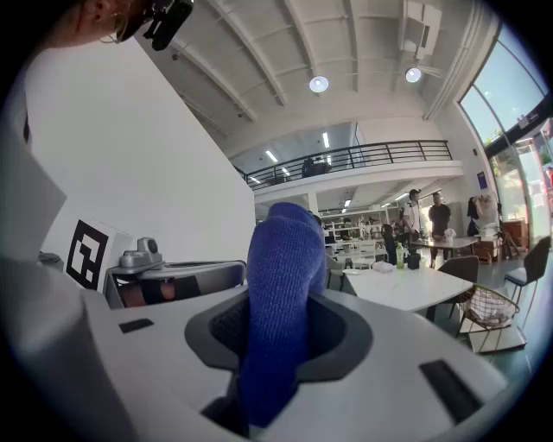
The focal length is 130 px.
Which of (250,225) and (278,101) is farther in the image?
(278,101)

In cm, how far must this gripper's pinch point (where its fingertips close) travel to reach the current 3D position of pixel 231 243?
190.2

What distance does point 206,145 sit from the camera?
154.7cm

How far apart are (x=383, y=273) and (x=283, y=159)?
7.673m

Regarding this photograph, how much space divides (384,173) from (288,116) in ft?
13.581

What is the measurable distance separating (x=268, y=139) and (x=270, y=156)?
7.012ft

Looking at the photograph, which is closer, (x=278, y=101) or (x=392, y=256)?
(x=392, y=256)

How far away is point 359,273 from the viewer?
97.3 centimetres

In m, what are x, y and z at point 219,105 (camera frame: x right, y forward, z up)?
(-2.425, 4.028, 4.743)

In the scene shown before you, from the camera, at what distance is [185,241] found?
3.920ft

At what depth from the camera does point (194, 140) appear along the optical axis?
1.356 m

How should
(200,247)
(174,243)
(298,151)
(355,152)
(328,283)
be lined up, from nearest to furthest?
(174,243), (200,247), (328,283), (355,152), (298,151)

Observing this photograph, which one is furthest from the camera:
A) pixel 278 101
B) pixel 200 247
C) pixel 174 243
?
pixel 278 101

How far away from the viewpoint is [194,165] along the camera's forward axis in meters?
1.366

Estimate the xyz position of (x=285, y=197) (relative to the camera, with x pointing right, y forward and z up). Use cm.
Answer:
(21.5, 424.8, 79.1)

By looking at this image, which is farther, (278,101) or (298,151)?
(298,151)

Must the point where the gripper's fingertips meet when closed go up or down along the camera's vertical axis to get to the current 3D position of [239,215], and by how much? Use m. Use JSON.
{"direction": "up", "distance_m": 0.150}

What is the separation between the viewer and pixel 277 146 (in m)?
6.257

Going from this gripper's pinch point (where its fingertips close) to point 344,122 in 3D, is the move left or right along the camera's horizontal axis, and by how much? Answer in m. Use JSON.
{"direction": "right", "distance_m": 2.369}

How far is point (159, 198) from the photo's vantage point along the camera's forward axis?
95.8 centimetres

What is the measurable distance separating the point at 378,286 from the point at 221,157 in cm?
239.5

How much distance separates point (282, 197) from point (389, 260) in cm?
338.2

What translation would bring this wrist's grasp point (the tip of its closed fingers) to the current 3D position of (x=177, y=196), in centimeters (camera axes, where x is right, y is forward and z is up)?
(-105.0, 104.0, 31.2)

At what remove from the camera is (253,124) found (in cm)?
504.5

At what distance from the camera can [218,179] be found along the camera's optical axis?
1723 mm

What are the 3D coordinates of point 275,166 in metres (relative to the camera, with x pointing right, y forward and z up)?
(-0.144, 4.655, 2.062)

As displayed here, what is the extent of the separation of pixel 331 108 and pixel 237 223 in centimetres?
525.1
